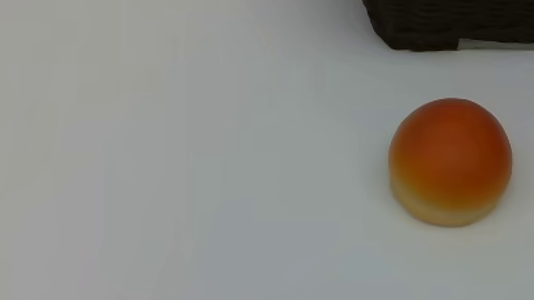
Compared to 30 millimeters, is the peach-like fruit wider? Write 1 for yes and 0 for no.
1
